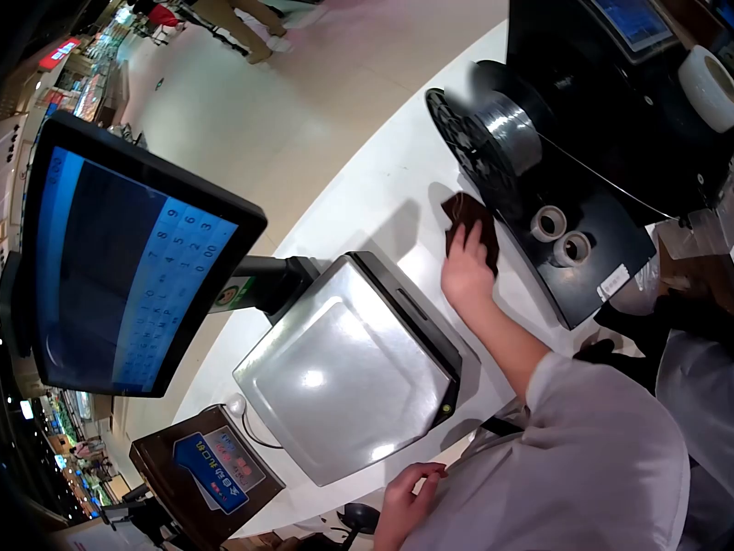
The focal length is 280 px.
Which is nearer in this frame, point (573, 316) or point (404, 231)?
point (573, 316)

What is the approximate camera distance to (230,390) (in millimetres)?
731

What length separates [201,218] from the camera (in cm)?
21.4

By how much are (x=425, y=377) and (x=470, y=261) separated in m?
0.205

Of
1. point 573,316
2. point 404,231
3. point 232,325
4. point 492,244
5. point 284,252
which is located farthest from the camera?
point 232,325

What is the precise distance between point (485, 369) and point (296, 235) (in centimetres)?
48.9

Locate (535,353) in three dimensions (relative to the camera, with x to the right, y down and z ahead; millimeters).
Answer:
(250, 119, 356)

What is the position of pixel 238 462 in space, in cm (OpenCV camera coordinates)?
(-37.5, 53.1, 61.5)

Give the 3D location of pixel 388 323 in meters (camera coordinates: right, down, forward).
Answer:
(0.030, 0.067, 0.395)

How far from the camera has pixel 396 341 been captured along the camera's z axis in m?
0.391

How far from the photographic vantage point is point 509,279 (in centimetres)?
47.3

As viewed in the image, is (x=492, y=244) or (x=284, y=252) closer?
(x=492, y=244)

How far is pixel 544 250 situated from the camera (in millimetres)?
401

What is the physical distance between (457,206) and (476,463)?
45.5cm

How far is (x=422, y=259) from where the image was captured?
0.533m

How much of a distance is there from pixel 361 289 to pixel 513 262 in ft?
0.938

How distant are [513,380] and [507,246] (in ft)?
0.797

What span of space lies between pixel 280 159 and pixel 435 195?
5.456ft

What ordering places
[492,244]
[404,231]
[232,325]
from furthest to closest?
[232,325] > [404,231] > [492,244]

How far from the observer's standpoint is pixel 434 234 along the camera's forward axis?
52.5cm

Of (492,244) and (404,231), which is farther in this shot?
(404,231)

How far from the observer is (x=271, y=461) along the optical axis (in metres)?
0.684

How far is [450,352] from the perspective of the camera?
445 millimetres
